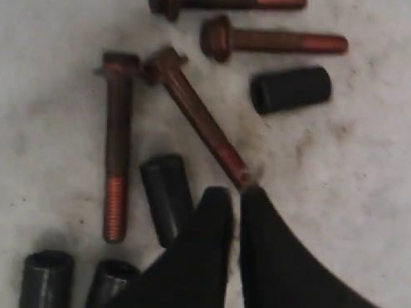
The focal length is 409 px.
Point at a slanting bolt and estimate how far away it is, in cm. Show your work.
Position in the image: (197, 113)
Opposite edges: (151, 55), (248, 171)
Size in the image = sqrt((248 - 151)^2 + (171 - 55)^2) = 151 px
Real size: about 6.7 cm
Distance = focal length * real size / size in the image = 409 * 6.7 / 151 = 18.1 cm
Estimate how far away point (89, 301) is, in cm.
15.9
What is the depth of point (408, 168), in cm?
21.8
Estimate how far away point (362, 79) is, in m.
0.210
